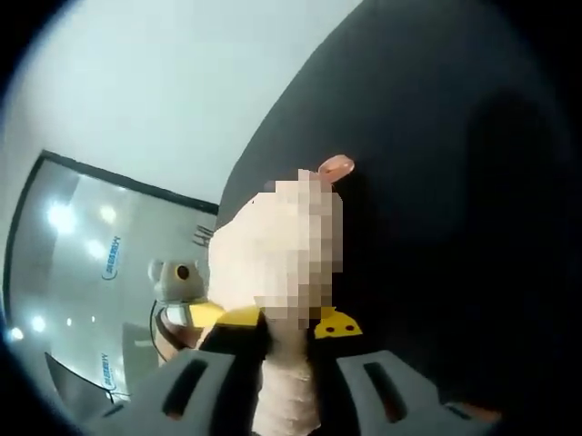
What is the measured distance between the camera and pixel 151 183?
851mm

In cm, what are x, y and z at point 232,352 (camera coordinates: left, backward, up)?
(2.3, -6.1, -5.4)

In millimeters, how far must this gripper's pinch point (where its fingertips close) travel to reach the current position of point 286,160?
214

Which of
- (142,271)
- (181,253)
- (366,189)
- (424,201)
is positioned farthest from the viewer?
(181,253)

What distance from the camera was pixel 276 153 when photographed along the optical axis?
1.112 ft

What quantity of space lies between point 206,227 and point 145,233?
1.222 feet

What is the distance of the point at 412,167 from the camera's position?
0.331ft

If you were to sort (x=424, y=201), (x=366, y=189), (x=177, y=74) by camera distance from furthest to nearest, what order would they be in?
(x=177, y=74) > (x=366, y=189) > (x=424, y=201)

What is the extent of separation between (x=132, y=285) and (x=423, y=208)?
1.109 meters

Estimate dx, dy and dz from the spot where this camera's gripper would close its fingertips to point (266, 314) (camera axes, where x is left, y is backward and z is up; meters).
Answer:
(0.024, 0.031, 0.002)

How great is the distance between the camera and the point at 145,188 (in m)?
0.847

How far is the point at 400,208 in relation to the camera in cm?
10.5

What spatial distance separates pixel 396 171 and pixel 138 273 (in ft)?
3.573

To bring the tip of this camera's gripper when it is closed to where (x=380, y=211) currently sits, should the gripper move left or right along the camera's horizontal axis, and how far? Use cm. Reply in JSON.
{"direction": "right", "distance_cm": 4.9}

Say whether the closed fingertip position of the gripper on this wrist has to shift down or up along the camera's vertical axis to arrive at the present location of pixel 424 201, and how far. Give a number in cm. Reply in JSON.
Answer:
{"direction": "up", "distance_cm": 6.5}

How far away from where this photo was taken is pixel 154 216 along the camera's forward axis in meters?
0.869

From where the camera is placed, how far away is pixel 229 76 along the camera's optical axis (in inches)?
17.01

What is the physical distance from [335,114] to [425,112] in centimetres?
12.2

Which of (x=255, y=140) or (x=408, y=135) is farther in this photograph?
(x=255, y=140)

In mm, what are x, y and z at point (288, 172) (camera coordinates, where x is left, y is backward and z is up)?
(2, -268, 66)

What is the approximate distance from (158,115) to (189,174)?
1.149 ft

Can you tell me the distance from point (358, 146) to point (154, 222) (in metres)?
1.073

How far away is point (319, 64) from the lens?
29.5 centimetres

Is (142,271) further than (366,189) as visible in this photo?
Yes

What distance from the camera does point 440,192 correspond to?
81 mm

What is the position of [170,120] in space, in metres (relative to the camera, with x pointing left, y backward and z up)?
(0.443, -0.543, 0.364)
